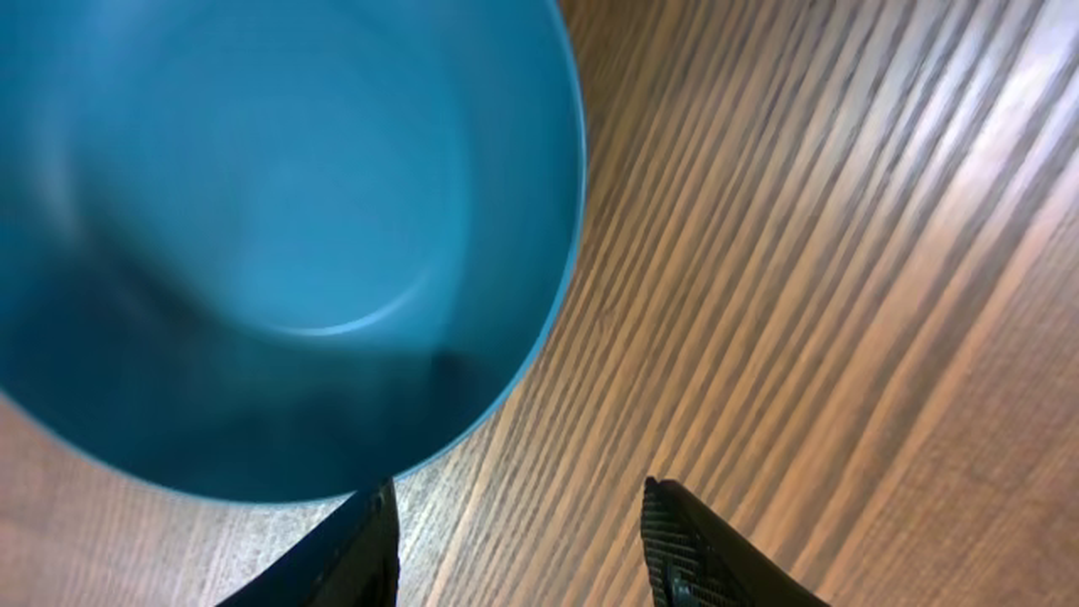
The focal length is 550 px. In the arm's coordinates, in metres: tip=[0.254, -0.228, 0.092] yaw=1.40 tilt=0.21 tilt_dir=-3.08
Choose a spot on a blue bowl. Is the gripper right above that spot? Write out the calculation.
Blue bowl: at (294, 162)
Going straight down, the gripper lands at: (550, 333)
Gap right in the image: about -0.092 m
Gap up in the image: about 0.060 m
Image right, in the arm's axes = (cos(yaw), sin(yaw)) = (cos(1.40), sin(1.40)) = (0.170, 0.985)
Image up, in the arm's axes = (-sin(yaw), cos(yaw)) = (-0.985, 0.170)
Move = gap right * image right + gap up * image up = -0.092 * (0.170, 0.985) + 0.060 * (-0.985, 0.170) = (-0.075, -0.080) m
Target = tip + move = (0.254, -0.228) + (-0.075, -0.080) = (0.179, -0.308) m
Distance to move = sqrt((-0.075)^2 + (-0.080)^2) = 0.110 m
Lined up (within 0.02 m)? 0.110 >= 0.02, so no
